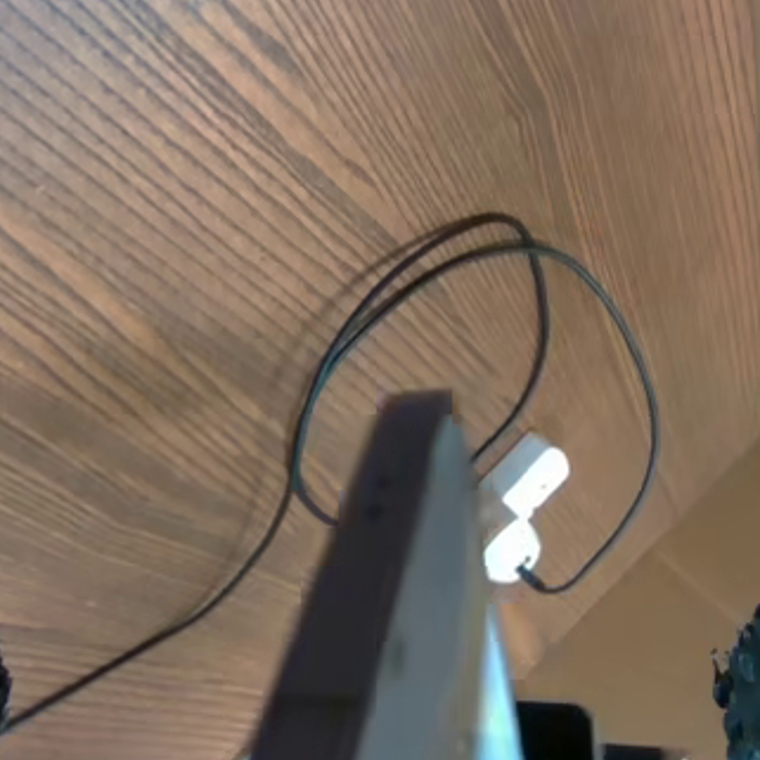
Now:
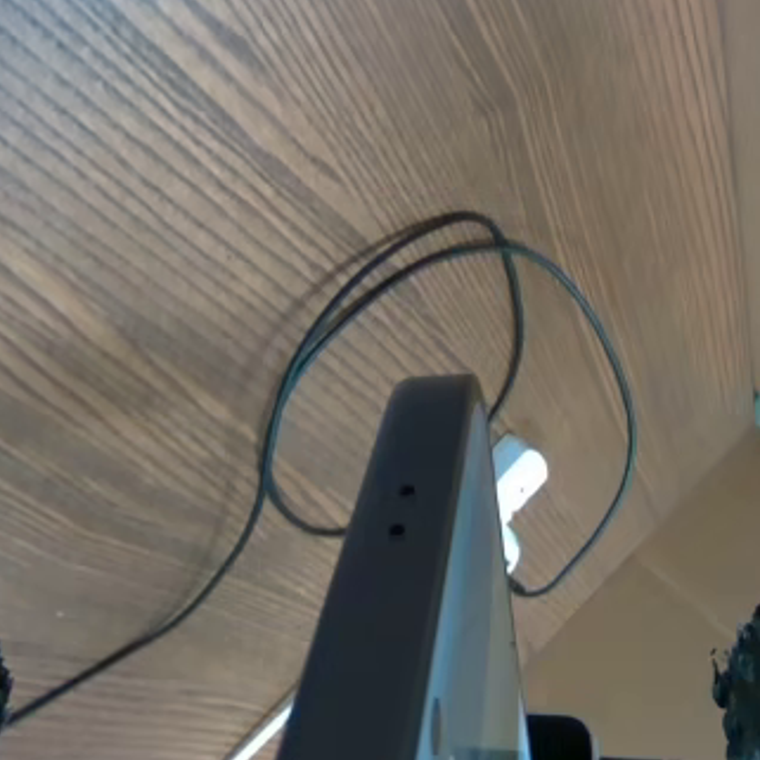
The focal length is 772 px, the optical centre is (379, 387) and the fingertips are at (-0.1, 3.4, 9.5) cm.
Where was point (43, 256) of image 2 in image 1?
[85, 259]
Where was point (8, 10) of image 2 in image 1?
[56, 20]
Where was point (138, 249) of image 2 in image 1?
[176, 251]
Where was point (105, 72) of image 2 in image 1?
[148, 79]
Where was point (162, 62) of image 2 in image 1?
[203, 69]
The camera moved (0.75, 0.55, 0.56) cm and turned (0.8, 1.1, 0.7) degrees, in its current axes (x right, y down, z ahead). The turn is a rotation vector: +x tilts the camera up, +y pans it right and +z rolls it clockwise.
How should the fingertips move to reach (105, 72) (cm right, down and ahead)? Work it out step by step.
Same point in image 1: (148, 79)
Lens distortion: small, but the shift is too small to rely on once the turn is undone
Depth ~ 27.7 cm
Right of the camera = (x - centre x) * depth / focal length = (105 - 379) * 27.7 / 772 = -9.8 cm
Down from the camera = (y - centre y) * depth / focal length = (72 - 387) * 27.7 / 772 = -11.3 cm
Offset = (right, down, depth) - fingertips = (-9.8, -11.3, 27.7) - (-0.1, 3.4, 9.5) = (-9.7, -14.7, 18.2) cm
Would closing now pinch that exact spot? no
